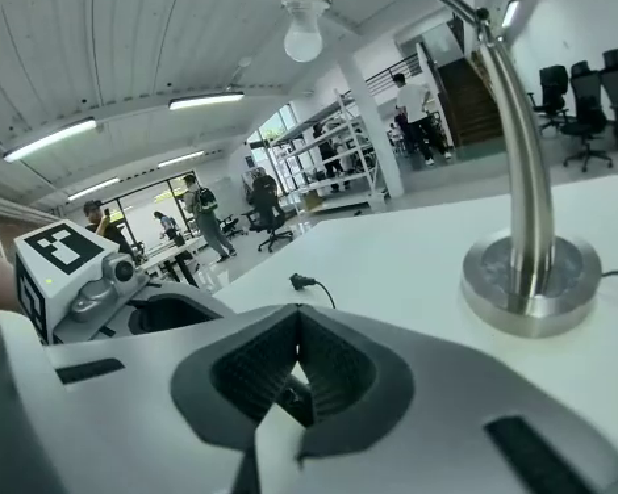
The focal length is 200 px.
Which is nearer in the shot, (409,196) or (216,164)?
(409,196)

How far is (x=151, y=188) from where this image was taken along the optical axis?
152.85 inches

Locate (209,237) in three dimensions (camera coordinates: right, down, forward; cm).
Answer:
(-170.8, -13.1, 320.6)

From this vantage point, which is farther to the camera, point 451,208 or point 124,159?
point 124,159

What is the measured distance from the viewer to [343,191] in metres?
4.07

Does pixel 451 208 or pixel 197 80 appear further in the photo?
pixel 197 80

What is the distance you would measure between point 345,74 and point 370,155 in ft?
4.75

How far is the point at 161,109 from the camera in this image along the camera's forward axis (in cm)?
200.3

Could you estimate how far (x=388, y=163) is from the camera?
9.281 feet

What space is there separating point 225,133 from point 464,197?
489.1cm

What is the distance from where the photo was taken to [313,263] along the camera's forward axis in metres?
0.43

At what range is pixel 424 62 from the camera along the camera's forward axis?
2.96 metres

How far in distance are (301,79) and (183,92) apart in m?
2.19

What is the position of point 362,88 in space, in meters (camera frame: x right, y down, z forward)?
(0.877, -2.430, 2.447)

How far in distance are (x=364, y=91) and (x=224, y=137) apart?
131.56 inches

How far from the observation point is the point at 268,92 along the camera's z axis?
3.05 m

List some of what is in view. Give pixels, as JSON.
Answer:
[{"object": "gooseneck desk lamp", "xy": [529, 273]}]

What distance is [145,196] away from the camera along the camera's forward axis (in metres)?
3.82
